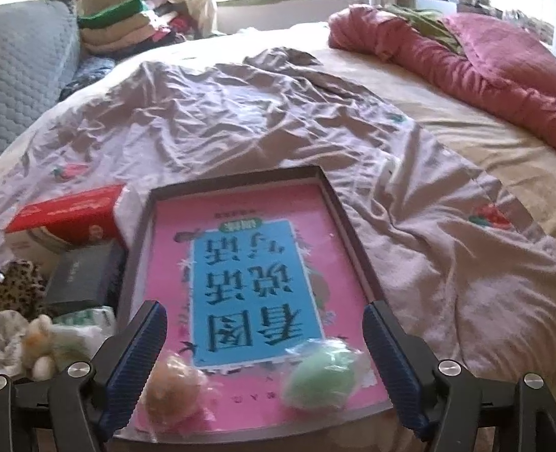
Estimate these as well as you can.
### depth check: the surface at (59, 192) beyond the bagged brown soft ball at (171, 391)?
yes

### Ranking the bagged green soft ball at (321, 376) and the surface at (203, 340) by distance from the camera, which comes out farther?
The surface at (203, 340) is more distant.

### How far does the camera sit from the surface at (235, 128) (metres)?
It's 0.576 meters away.

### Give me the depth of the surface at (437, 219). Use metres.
0.325 meters.

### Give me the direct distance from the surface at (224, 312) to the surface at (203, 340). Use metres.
roughly 0.034 meters

